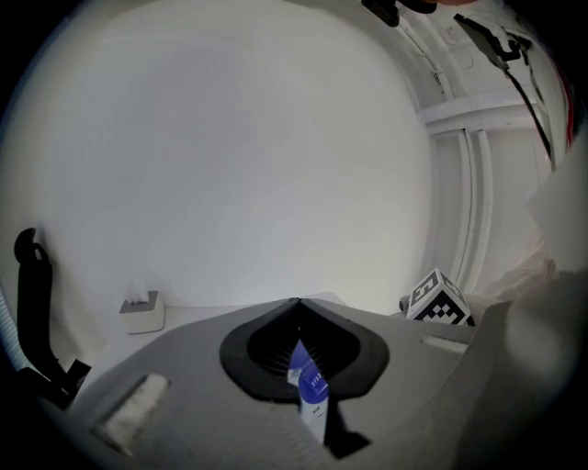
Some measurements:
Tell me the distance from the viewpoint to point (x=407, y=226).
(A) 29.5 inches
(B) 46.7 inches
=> A
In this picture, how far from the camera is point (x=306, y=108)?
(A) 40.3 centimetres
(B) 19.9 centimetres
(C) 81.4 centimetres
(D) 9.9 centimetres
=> A
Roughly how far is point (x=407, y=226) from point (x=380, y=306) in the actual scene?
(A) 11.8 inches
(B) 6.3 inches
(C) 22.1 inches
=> C
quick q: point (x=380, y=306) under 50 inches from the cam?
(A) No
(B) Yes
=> B
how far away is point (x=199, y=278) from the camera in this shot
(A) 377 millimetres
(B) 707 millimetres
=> A
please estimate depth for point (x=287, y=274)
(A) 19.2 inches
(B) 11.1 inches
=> A
